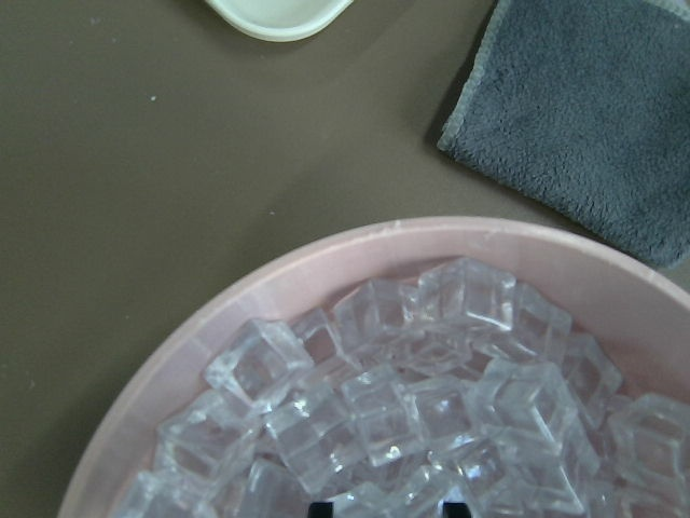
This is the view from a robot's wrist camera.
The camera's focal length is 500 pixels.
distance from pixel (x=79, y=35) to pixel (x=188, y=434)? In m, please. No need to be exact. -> 0.19 m
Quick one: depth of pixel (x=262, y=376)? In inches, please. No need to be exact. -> 6 in
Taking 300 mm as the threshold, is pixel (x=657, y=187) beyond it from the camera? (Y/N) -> N
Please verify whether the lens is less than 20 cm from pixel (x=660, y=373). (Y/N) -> Y
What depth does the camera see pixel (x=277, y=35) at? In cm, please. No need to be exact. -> 22 cm
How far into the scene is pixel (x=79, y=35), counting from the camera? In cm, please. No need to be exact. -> 23 cm
